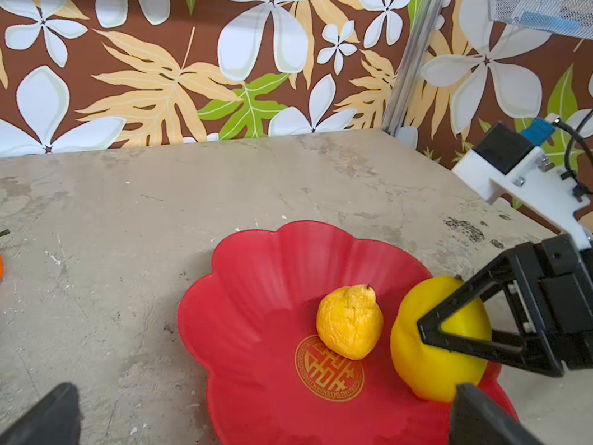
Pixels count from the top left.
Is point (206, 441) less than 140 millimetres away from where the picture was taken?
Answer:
no
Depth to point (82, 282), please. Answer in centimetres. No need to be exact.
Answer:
34 centimetres
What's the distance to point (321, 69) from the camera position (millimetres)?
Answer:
736 millimetres
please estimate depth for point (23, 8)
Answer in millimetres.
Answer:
426 millimetres
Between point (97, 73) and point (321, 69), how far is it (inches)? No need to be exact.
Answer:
16 inches
